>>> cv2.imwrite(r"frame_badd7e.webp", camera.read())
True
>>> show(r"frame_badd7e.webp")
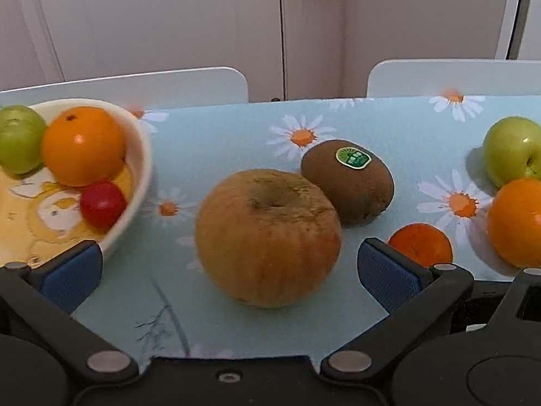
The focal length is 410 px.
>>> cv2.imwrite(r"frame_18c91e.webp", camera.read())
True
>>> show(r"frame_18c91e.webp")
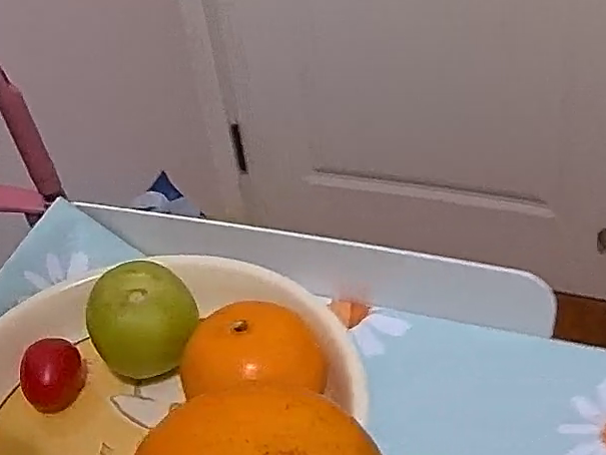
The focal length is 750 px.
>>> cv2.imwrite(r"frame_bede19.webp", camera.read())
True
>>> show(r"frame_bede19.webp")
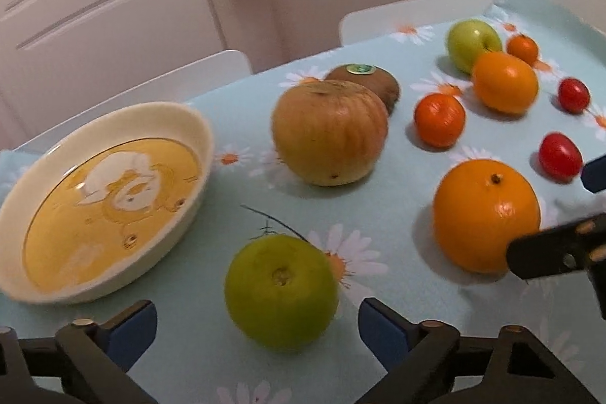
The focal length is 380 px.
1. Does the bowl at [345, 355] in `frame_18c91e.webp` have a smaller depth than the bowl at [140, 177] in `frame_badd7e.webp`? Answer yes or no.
No.
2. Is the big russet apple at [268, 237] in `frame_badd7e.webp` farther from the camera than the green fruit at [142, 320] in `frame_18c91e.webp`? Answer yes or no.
No.
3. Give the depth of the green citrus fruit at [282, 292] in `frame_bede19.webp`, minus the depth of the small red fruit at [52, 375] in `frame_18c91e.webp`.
-19.1 centimeters.
